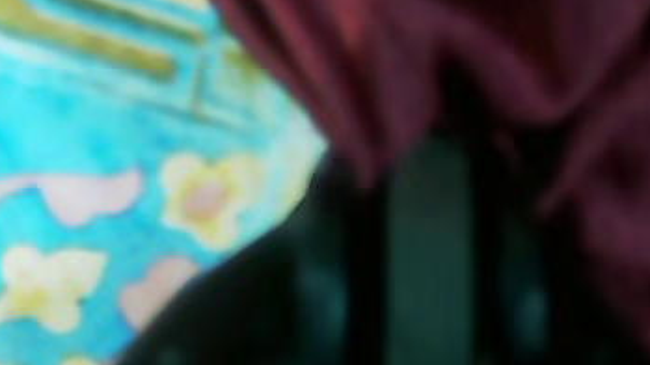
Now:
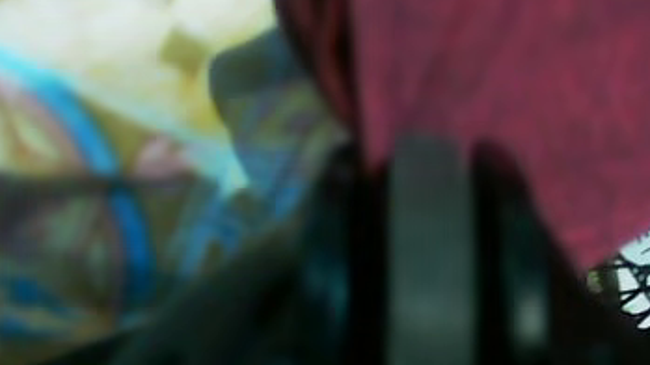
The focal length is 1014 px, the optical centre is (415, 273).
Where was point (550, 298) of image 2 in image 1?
on the gripper
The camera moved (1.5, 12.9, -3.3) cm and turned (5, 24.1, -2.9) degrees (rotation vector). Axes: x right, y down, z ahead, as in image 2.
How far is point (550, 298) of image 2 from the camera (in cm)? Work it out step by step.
Match in image 1: it moves with the camera, so can't triangulate
Depth ≈ 9.1 cm
